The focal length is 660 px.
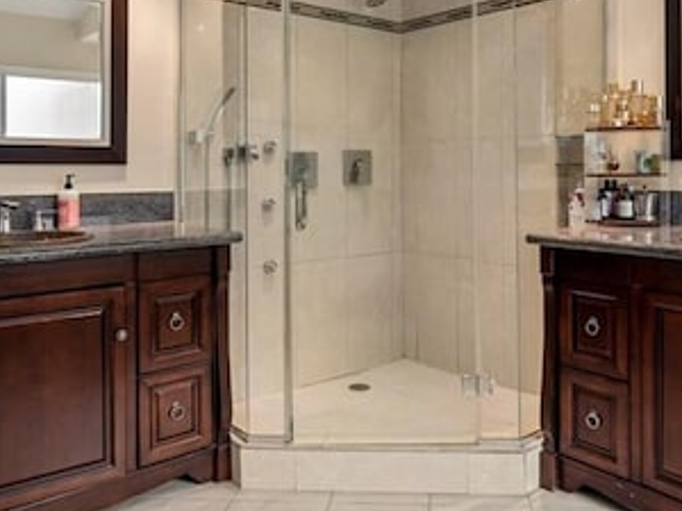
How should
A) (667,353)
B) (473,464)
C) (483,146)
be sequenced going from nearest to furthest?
(667,353)
(473,464)
(483,146)

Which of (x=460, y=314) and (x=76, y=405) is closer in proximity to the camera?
(x=76, y=405)

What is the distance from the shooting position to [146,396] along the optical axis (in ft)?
7.75

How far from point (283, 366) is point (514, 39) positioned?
1711mm

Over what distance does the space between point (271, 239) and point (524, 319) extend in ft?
3.76

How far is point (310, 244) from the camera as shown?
10.4 feet

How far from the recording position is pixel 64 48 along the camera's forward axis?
2.61m

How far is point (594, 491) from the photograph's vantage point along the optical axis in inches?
90.9

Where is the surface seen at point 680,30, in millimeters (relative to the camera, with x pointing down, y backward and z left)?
(-872, -2339, -1320)

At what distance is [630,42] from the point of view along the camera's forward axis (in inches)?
99.7

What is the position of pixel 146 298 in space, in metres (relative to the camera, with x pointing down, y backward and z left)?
(0.13, -2.32, 0.64)

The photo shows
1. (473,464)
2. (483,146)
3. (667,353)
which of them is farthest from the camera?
(483,146)

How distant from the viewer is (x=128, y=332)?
229 centimetres

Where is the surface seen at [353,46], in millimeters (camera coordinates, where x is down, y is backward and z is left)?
(-1055, -3201, -69)

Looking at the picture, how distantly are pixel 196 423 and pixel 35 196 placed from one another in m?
1.05

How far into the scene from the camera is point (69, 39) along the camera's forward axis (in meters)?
2.61

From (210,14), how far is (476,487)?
7.13 feet

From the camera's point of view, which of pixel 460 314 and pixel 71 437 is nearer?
pixel 71 437

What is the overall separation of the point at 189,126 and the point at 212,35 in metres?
0.41

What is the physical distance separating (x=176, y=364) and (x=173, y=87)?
3.98 ft

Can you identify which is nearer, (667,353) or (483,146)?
(667,353)

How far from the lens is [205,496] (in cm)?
246

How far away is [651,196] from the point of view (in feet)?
8.06
